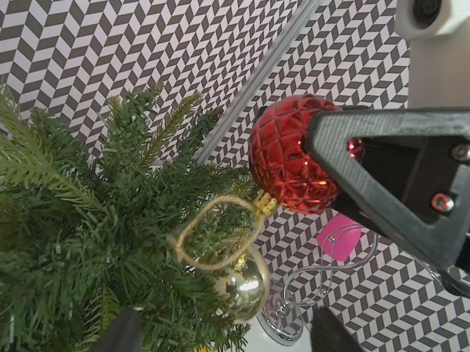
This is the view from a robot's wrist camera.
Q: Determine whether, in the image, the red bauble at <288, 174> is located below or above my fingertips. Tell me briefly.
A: In the image, the red bauble at <288, 174> is above the fingertips.
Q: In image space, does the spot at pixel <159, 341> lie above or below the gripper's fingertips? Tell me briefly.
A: The spot at pixel <159, 341> appears below the gripper's fingertips in the camera image.
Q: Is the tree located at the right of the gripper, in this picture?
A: no
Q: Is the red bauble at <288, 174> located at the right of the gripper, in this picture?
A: yes
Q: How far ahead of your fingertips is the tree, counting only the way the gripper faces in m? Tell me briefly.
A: About 0.026 m along the axis.
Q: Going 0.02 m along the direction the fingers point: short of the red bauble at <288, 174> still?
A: yes
